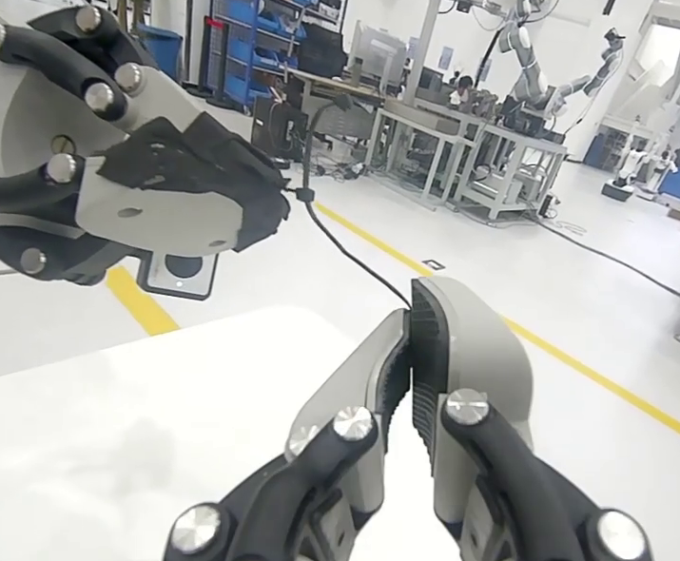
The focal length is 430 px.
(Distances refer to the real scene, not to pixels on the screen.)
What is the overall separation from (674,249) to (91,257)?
560.5 cm

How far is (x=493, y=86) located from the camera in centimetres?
421.1

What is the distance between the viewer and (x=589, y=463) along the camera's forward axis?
1412 mm

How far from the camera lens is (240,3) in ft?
15.407

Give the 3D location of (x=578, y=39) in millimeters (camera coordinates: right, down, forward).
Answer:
(2853, -2846, 4775)

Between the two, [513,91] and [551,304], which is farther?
[513,91]

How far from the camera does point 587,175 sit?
18.711ft

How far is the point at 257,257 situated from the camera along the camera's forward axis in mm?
2291

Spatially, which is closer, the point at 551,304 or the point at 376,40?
the point at 551,304

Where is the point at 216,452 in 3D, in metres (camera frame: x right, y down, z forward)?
(-0.103, 0.152, 0.383)

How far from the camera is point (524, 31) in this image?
315.9 centimetres

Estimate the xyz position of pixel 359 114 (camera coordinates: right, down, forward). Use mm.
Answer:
(240, -1592, 4226)

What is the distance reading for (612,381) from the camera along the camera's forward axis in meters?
1.918

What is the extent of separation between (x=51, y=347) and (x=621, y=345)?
2.684 metres

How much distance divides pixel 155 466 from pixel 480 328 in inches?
13.65

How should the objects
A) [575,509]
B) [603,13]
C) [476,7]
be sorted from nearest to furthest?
[575,509]
[476,7]
[603,13]

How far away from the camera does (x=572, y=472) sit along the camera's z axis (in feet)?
4.464

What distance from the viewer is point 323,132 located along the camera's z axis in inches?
164.42

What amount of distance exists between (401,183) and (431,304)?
4.241 metres

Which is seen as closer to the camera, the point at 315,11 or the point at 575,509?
the point at 575,509

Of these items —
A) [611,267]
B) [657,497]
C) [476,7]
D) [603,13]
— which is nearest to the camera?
[657,497]

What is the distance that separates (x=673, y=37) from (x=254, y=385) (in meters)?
6.764

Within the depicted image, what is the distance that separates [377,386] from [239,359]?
0.426 m
